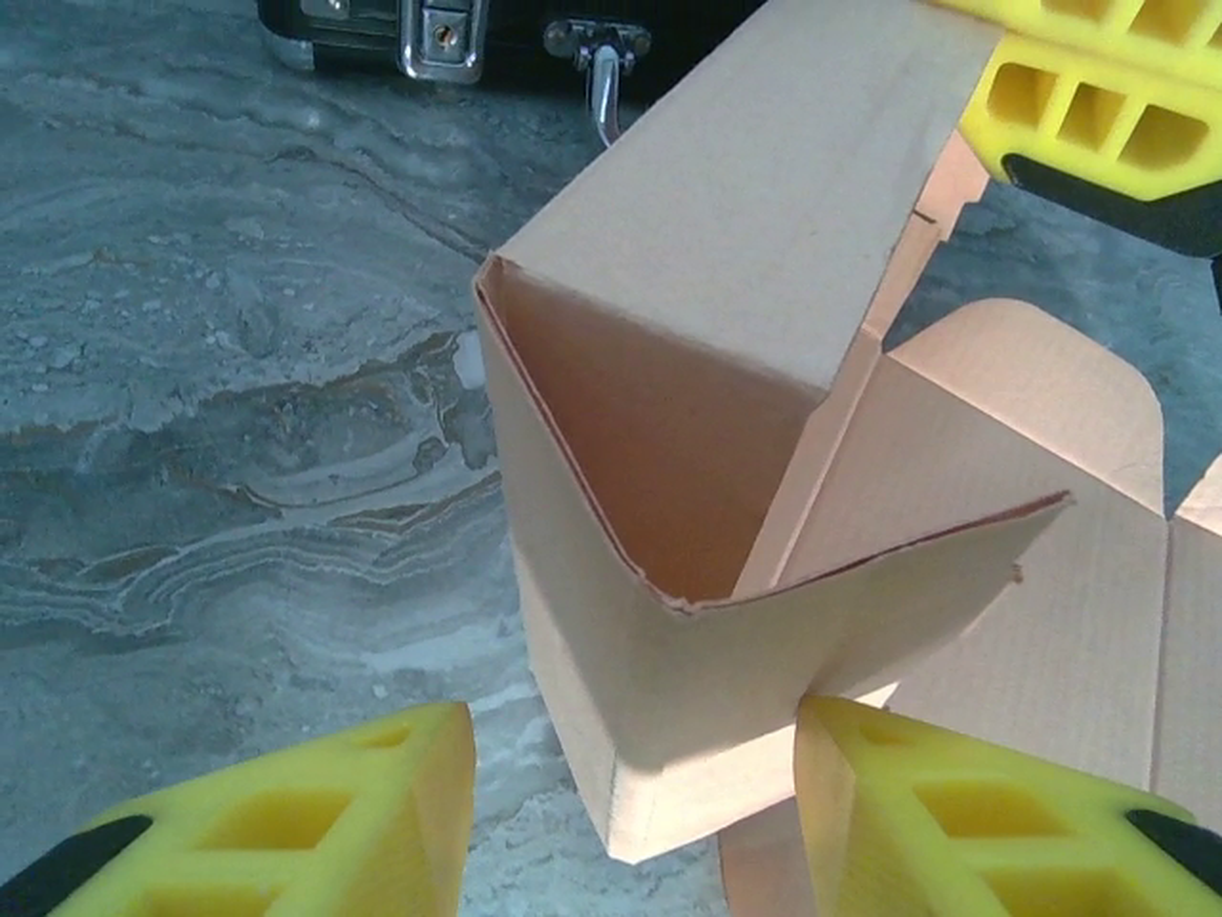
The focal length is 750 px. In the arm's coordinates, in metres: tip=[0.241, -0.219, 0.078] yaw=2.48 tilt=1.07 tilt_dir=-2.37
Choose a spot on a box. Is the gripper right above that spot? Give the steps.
Box: at (688, 383)
Where the gripper would land: (630, 741)
Error right in the picture ~ -0.004 m
Error up in the picture ~ 0.028 m
Picture right, in the arm's axes = (cos(yaw), sin(yaw)) = (cos(2.48), sin(2.48)) = (-0.789, 0.614)
Picture up, in the arm's axes = (-sin(yaw), cos(yaw)) = (-0.614, -0.789)
Move = error right * picture right + error up * picture up = -0.004 * (-0.789, 0.614) + 0.028 * (-0.614, -0.789) = (-0.014, -0.025) m
Goal = tip + move = (0.241, -0.219) + (-0.014, -0.025) = (0.227, -0.244) m
Distance to move = sqrt((-0.014)**2 + (-0.025)**2) = 0.029 m
Lined up (within 0.02 m)? 0.029 >= 0.02, so no
